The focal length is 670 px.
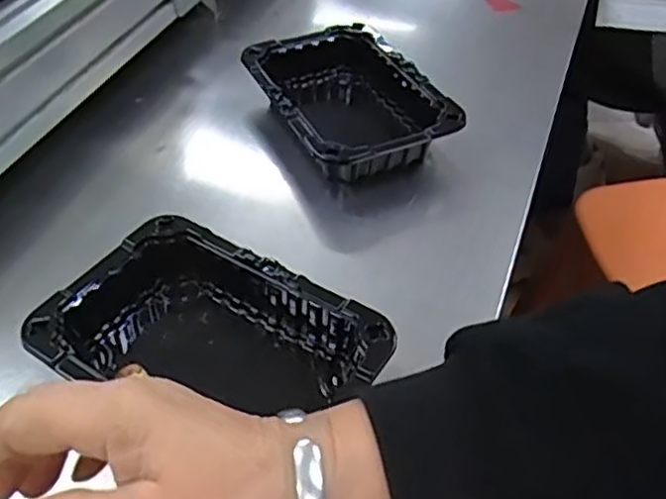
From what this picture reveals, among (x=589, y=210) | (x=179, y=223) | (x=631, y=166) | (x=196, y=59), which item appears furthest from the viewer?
(x=631, y=166)

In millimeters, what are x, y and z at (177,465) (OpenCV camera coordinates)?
(-52, 73, 226)

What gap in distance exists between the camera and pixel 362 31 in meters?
0.602

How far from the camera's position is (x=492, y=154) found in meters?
0.550

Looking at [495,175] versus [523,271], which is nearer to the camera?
[495,175]

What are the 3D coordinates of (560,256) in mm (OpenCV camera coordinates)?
(367, 12, 1085)

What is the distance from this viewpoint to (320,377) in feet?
1.309

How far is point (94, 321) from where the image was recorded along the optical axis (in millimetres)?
416

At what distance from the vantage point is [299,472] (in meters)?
0.248

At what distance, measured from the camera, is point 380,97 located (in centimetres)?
58.9

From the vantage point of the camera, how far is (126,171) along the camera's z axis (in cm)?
55.1

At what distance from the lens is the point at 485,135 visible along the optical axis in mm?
566

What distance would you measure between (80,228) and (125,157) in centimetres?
8.4

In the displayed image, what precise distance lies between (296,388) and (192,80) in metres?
0.378

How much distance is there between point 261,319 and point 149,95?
295 mm

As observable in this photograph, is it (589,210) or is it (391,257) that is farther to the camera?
(589,210)

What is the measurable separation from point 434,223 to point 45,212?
29.8cm

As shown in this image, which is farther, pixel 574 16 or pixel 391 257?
pixel 574 16

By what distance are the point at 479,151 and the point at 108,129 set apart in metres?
0.320

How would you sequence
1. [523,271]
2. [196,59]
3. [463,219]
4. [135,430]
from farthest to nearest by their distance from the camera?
[523,271] > [196,59] > [463,219] > [135,430]

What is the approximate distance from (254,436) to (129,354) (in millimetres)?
194

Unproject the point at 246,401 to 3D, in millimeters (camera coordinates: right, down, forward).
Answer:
(-51, 90, 399)

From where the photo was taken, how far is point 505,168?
54.2 centimetres
